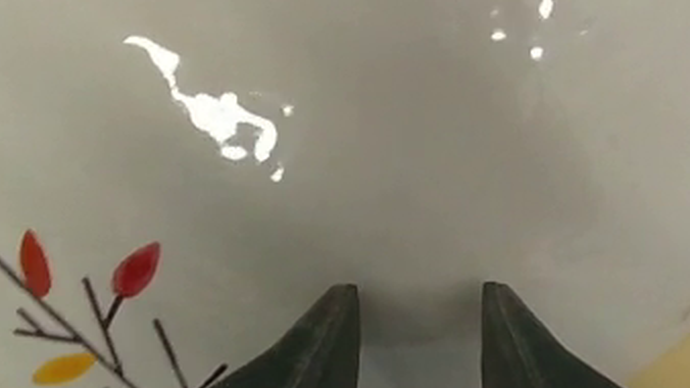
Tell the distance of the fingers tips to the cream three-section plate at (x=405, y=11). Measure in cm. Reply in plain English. The distance separating the cream three-section plate at (x=405, y=11) from the fingertips is 5.3cm.
